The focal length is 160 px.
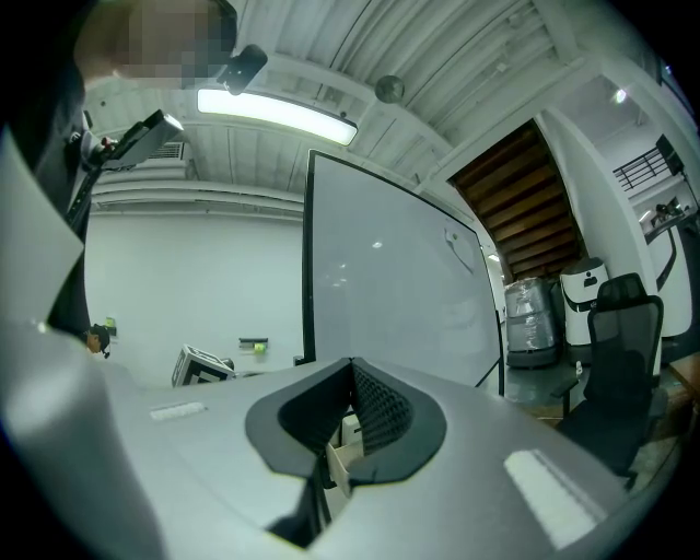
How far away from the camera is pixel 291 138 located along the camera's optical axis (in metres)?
1.27

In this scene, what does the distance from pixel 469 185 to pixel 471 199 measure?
0.18 m

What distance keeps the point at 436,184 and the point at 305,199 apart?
74.56 inches

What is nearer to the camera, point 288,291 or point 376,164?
point 376,164

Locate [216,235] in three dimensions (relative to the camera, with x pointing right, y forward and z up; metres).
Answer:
(-1.591, 1.585, 0.502)

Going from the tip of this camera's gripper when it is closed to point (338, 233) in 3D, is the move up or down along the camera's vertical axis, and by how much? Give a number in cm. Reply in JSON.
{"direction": "up", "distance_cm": 17.0}

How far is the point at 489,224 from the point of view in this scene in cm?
181.7

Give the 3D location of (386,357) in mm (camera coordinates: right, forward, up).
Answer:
(89, 394, -202)

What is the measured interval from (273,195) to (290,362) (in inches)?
72.29

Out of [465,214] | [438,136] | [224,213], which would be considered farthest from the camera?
[465,214]

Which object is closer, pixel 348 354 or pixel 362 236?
pixel 348 354

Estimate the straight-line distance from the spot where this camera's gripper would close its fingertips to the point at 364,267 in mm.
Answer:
338

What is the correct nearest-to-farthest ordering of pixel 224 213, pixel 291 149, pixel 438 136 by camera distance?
pixel 438 136, pixel 291 149, pixel 224 213

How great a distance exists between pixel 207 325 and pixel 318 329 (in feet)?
5.85

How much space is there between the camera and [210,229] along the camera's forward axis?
61.56 inches

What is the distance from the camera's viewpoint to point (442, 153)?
1.45 metres

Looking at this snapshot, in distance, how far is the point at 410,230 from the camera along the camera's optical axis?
58.4cm

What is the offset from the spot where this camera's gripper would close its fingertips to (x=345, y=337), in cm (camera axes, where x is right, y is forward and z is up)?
(-0.8, 24.8, -7.8)

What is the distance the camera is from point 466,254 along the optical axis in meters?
0.82

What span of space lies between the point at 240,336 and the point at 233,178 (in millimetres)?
1816

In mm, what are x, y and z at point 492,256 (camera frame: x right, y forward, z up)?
(3855, 3689, 601)

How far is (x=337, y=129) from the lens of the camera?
3.277 ft

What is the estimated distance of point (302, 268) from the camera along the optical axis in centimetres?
35.3

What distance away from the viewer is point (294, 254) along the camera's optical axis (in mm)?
1987

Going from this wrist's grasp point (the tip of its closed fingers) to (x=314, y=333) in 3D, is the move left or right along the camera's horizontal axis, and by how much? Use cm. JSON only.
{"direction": "left", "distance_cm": 6.9}

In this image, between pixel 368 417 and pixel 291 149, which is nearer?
pixel 368 417

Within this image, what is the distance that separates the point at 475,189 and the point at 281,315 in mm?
2777
